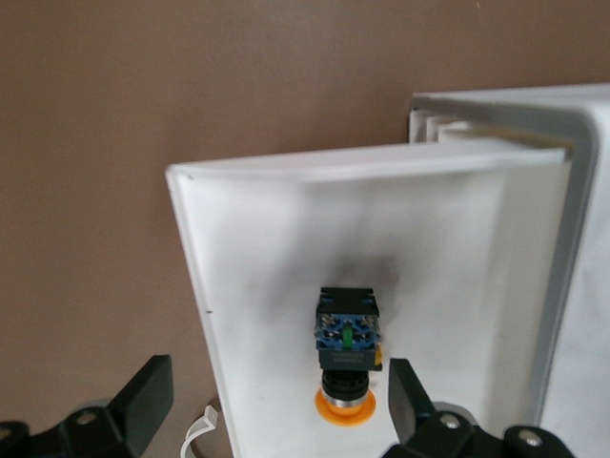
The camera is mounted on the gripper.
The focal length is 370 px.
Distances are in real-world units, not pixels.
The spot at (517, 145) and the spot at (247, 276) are 17 cm apart.
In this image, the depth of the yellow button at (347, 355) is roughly 21 cm.
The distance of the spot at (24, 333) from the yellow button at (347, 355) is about 53 cm.
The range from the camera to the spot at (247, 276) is 23 cm.
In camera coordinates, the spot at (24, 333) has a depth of 52 cm.
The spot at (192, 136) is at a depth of 40 cm.
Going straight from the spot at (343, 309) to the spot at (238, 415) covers 14 cm.
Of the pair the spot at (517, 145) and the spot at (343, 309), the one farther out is the spot at (343, 309).
